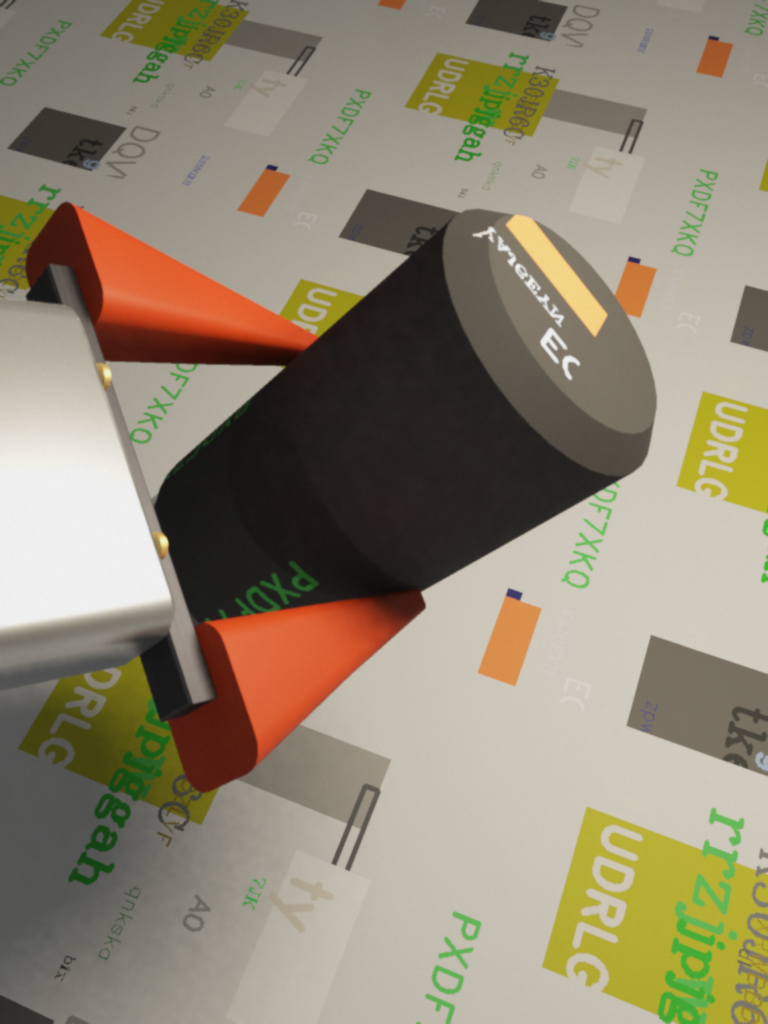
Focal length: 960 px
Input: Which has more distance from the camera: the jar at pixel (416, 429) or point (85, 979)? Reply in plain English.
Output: Of point (85, 979) and the jar at pixel (416, 429), the one farther from the camera is point (85, 979).
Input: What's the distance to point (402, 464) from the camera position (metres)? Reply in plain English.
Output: Seen from the camera, point (402, 464) lies at a depth of 0.185 m.
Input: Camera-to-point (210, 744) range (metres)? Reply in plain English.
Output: From the lens, point (210, 744) is about 0.168 m away.
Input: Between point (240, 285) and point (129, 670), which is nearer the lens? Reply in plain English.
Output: Between point (129, 670) and point (240, 285), the lens is nearest to point (129, 670).
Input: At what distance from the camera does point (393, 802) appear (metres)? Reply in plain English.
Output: The camera sees point (393, 802) at a depth of 0.350 m.
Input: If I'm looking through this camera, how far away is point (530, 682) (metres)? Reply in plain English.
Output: The picture puts point (530, 682) at a depth of 0.374 m.
